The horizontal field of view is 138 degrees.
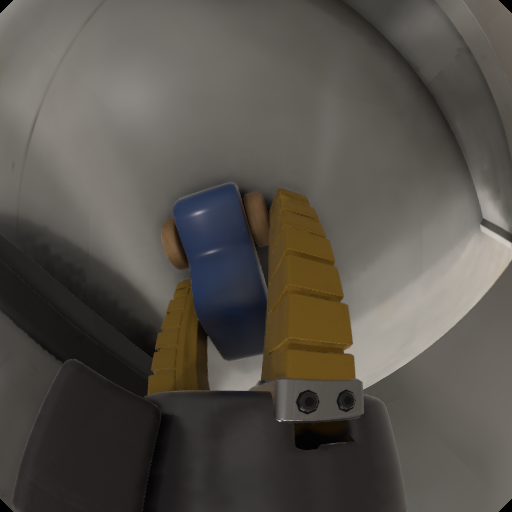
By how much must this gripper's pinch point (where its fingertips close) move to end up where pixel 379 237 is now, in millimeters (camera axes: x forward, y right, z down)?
(22, 103, -28)

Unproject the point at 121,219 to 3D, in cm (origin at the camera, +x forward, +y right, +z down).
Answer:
(12.9, -9.6, -2.6)

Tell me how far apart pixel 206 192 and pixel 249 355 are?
96 millimetres

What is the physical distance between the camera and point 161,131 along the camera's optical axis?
107 millimetres

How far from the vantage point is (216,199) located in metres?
0.105

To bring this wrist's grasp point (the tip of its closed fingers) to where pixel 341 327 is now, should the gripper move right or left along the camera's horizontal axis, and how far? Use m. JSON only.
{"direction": "right", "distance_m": 0.016}

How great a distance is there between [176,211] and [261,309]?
67 millimetres

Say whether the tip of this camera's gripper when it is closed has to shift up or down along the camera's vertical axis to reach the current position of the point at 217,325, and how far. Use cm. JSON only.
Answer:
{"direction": "down", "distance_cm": 2.3}

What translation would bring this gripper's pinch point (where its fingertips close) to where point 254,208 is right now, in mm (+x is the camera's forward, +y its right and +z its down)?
(-31, -4, -37)

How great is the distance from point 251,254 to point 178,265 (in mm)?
44

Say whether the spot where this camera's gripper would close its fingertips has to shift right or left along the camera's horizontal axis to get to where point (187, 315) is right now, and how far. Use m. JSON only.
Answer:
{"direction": "left", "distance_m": 0.042}

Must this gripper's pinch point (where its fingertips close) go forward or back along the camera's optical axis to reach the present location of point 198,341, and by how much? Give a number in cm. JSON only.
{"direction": "back", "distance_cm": 4.4}

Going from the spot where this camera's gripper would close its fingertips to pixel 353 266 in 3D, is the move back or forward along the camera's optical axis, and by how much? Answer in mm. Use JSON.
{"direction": "forward", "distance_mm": 32}

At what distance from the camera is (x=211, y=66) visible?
9.1 centimetres

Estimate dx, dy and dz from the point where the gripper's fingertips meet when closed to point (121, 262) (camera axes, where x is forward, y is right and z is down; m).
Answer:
(0.004, -0.110, -0.007)

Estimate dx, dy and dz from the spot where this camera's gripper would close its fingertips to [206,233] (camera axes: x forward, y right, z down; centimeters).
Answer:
(-3.2, -2.9, -2.4)

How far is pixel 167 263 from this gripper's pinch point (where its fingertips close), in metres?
0.071

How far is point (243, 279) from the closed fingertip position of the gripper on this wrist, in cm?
3.9

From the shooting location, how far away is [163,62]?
0.084 meters

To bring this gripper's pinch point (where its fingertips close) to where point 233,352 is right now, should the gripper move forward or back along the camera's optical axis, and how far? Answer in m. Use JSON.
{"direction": "back", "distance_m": 0.027}
